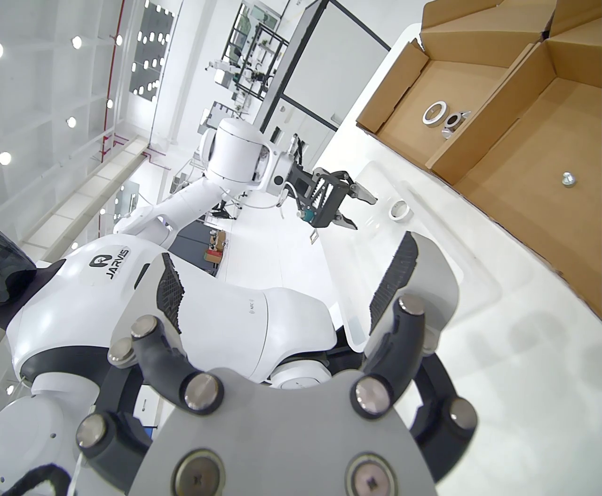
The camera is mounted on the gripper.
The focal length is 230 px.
need distance the surface at (184, 116) to the surface at (381, 98)
(Unit: metres) No need to be exact. Answer: 6.3 meters
does the surface at (195, 117) exceed 4.1 meters in distance from the camera Answer: Yes
Need the closer of the surface at (184, 116) and the surface at (257, 58) to the camera. Answer: The surface at (257, 58)
Which one's nearer, the surface at (420, 280) or the surface at (187, 104)? Answer: The surface at (420, 280)
Could you estimate how far the surface at (381, 98) is from the camera in metres? No need to be exact. Answer: 0.6 meters
is the surface at (470, 94) further away than 0.2 meters from cam Answer: Yes
